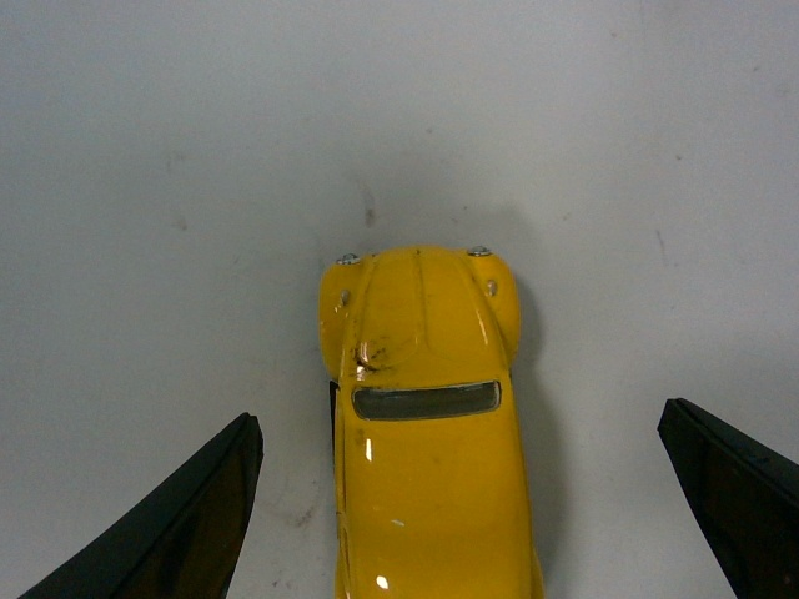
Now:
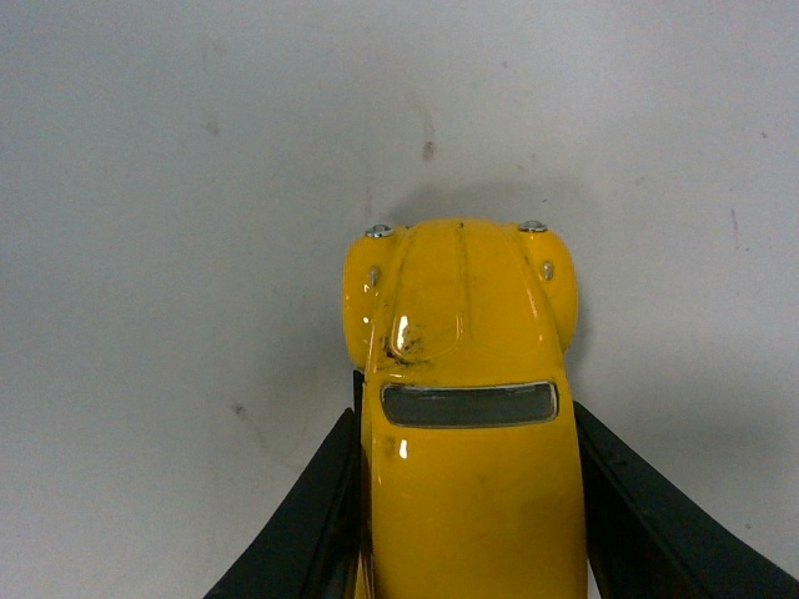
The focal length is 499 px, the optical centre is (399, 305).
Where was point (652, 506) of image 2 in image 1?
on the gripper
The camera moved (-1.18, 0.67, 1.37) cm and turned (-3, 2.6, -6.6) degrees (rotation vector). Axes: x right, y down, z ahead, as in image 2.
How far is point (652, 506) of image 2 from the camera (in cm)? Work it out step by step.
In image 1: it moves with the camera, so can't triangulate
Depth: about 6.9 cm
